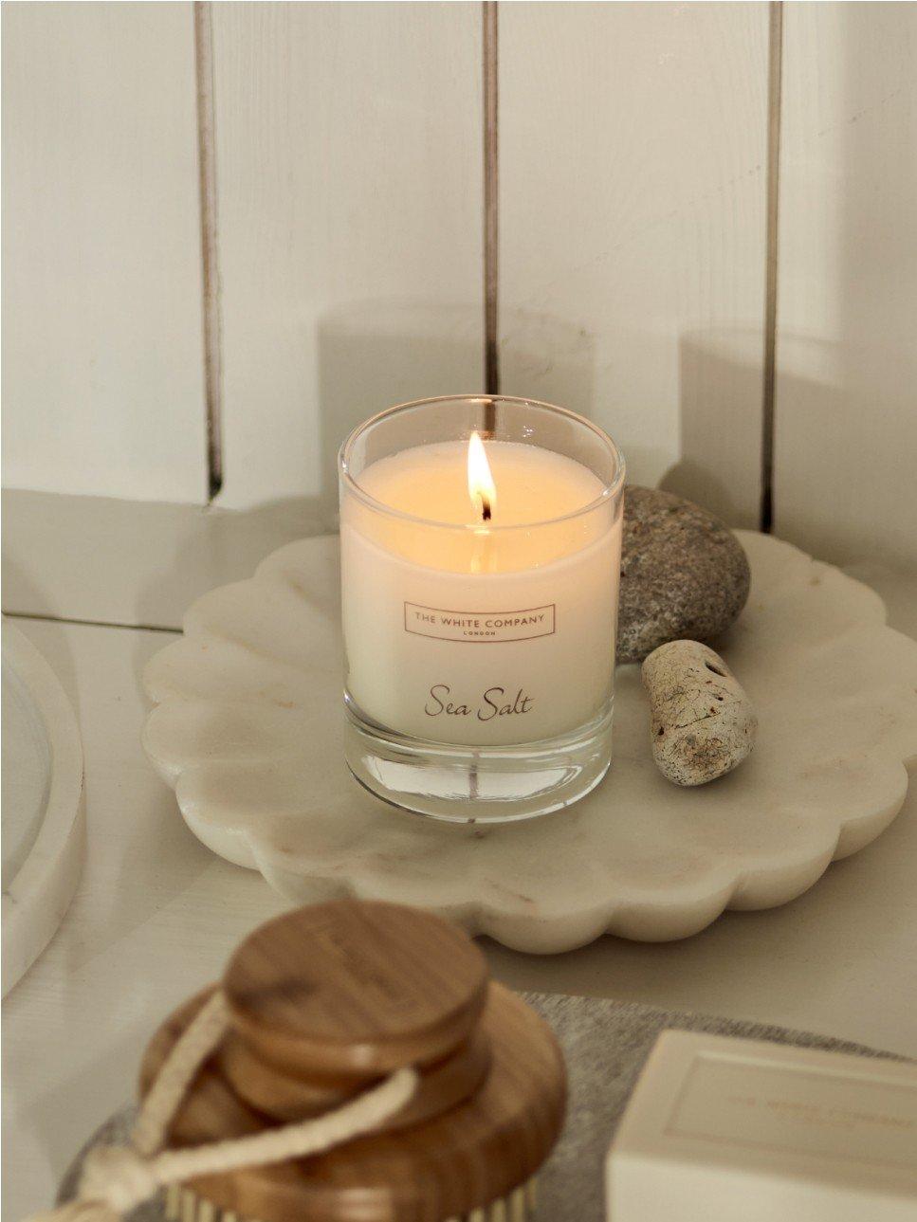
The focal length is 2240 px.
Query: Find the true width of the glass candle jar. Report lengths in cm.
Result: around 6.9 cm
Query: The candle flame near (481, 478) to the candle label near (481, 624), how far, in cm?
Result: around 4.4 cm
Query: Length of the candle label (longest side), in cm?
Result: around 3.7 cm
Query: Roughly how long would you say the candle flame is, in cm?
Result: around 2.3 cm
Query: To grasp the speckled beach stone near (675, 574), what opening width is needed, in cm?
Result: around 4.1 cm
